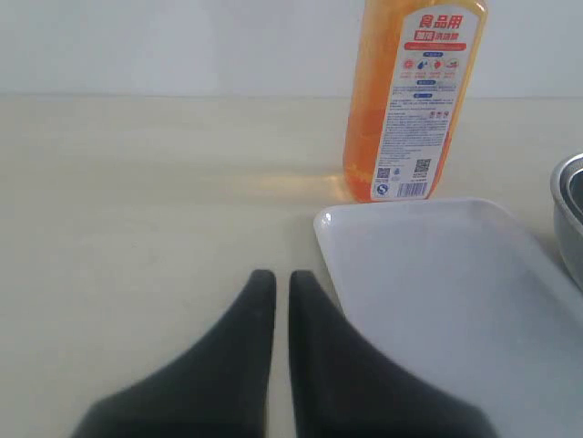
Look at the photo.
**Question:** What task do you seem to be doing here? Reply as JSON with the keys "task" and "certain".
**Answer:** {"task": "unclear; possibly handling items on a table, with nothing visibly held yet", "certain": false}

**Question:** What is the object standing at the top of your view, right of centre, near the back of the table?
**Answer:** It is an orange bottle with a printed label, which looks like a cleaning liquid.

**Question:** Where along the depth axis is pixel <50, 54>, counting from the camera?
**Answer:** 592 mm

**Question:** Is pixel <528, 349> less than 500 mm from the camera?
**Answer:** yes

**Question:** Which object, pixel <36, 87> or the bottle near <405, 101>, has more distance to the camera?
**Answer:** pixel <36, 87>

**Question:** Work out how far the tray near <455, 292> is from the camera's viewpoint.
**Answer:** 360 mm

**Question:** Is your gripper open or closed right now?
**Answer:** Nearly closed, with a narrow gap.

